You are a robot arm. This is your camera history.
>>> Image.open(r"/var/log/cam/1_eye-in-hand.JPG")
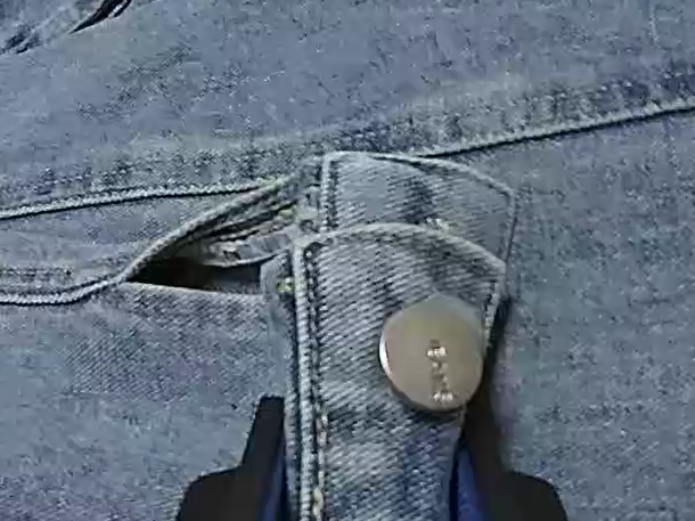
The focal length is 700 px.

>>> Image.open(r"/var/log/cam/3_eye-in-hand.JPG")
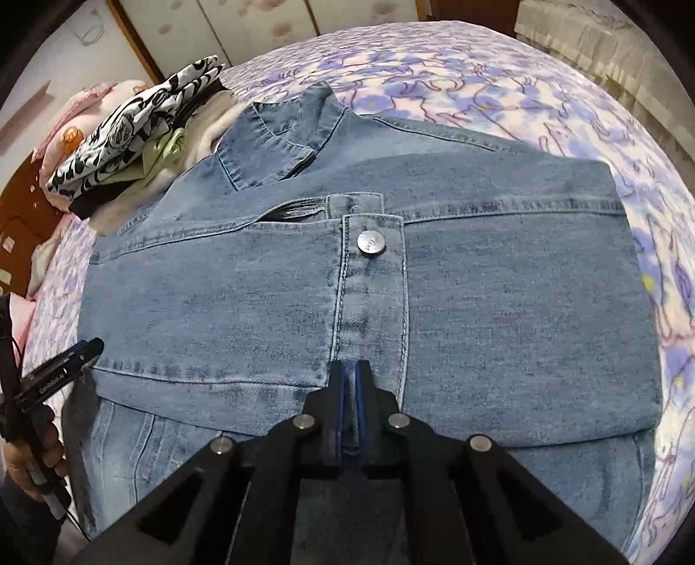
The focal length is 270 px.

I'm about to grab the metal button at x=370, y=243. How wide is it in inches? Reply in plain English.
A grasp on the metal button at x=370, y=243 requires a jaw opening of about 0.7 inches.
